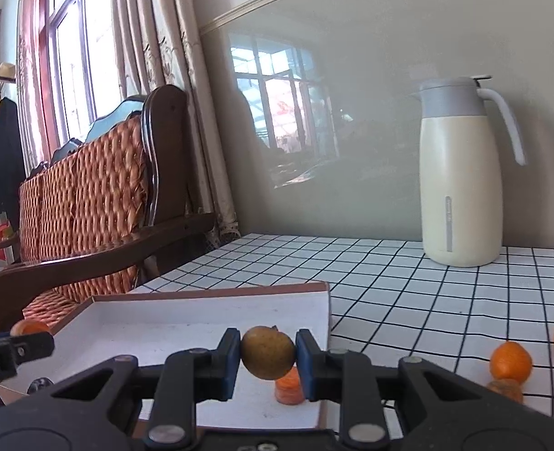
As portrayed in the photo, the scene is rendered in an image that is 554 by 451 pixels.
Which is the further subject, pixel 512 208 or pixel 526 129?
pixel 512 208

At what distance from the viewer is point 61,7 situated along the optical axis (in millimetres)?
1449

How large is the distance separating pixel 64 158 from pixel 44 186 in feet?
1.059

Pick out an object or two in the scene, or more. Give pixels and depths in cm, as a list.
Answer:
- cream thermos jug (461, 175): 41.8 cm
- yellow-brown fruit (268, 353): 12.2 cm
- orange fruit (289, 388): 24.5 cm
- woven orange cushion (94, 202): 90.4 cm
- tablecloth (413, 293): 40.4 cm

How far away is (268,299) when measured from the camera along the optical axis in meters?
0.383

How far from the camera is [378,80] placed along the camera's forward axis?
58.5cm

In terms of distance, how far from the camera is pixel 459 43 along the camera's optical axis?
0.472 metres

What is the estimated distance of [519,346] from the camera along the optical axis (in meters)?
0.207

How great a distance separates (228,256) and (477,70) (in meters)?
0.591

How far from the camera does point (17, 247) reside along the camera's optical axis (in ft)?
5.964

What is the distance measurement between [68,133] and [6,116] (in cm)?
64.7

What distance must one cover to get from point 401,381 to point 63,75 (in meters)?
2.268

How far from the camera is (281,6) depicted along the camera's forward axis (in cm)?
65.1

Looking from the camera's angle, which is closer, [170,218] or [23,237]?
[170,218]

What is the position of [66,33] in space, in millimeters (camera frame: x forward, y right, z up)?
(1521, -1244, 1195)

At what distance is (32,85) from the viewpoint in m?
1.561

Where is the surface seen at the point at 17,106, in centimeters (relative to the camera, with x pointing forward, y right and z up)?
(167.3, -170.5, 84.5)

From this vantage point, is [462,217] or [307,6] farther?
[307,6]
